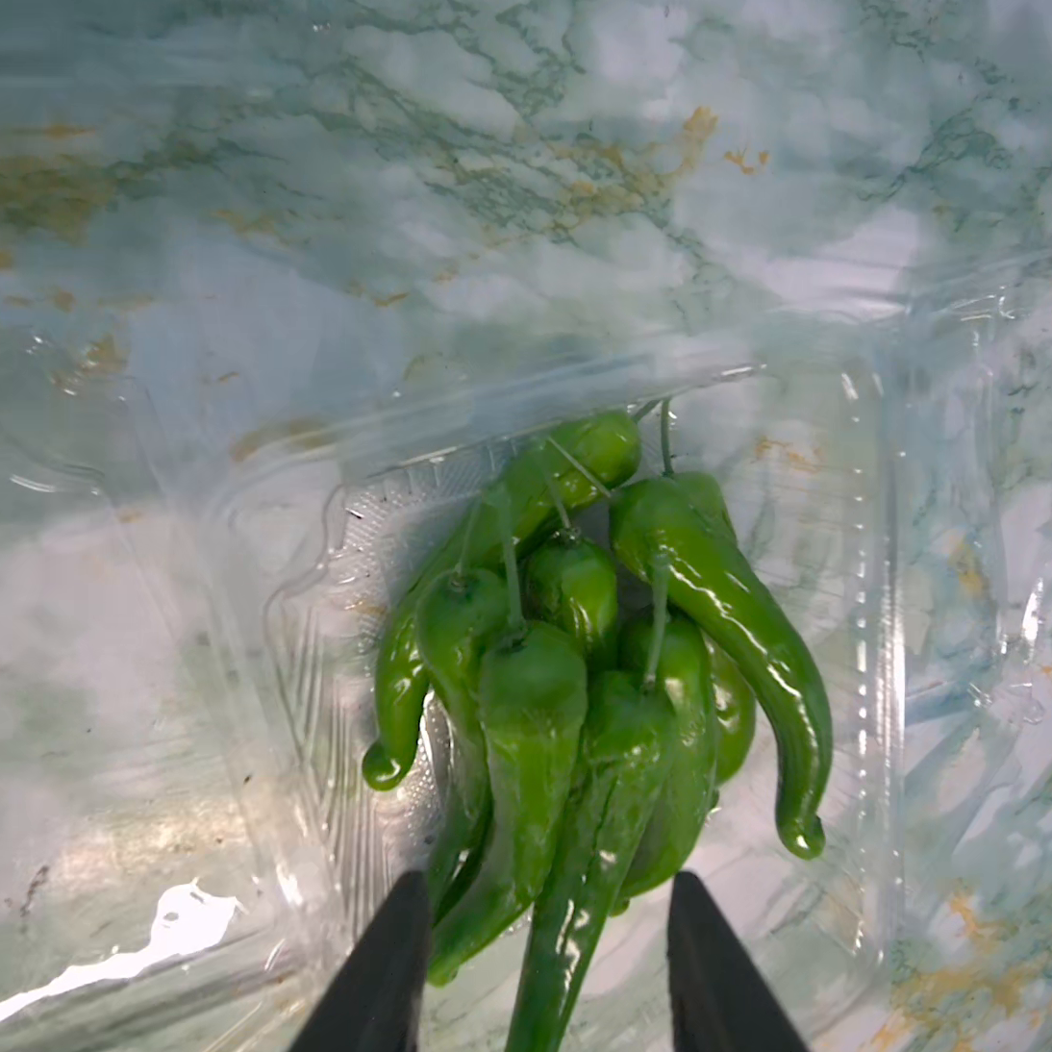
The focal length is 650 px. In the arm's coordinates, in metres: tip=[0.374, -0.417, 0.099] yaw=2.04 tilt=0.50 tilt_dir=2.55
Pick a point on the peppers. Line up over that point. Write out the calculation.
Peppers: pixel (572, 699)
Where the gripper would land: (412, 708)
Offset right in the picture ≈ 0.025 m
Offset up in the picture ≈ 0.012 m
Picture right, in the arm's axes = (cos(yaw), sin(yaw)) = (cos(2.04), sin(2.04)) = (-0.452, 0.892)
Picture up, in the arm's axes = (-sin(yaw), cos(yaw)) = (-0.892, -0.452)
Move = offset right · picture right + offset up · picture up = 0.025 · (-0.452, 0.892) + 0.012 · (-0.892, -0.452) = (-0.022, 0.017) m
New position = tip + move = (0.374, -0.417) + (-0.022, 0.017) = (0.352, -0.400) m
Length of the move = √((-0.022)² + 0.017²) = 0.028 m
Lined up already (within 0.02 m)? 0.028 ≥ 0.02, so no
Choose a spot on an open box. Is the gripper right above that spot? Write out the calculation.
Open box: pixel (880, 600)
Where the gripper would land: (412, 708)
Offset right in the picture ≈ 0.167 m
Offset up in the picture ≈ 0.000 m
Picture right, in the arm's axes = (cos(yaw), sin(yaw)) = (cos(2.04), sin(2.04)) = (-0.452, 0.892)
Picture up, in the arm's axes = (-sin(yaw), cos(yaw)) = (-0.892, -0.452)
Move = offset right · picture right + offset up · picture up = 0.167 · (-0.452, 0.892) + 0.000 · (-0.892, -0.452) = (-0.075, 0.149) m
New position = tip + move = (0.374, -0.417) + (-0.075, 0.149) = (0.299, -0.268) m
Length of the move = √((-0.075)² + 0.149²) = 0.167 m
Lined up (within 0.02 m)? 0.167 ≥ 0.02, so no
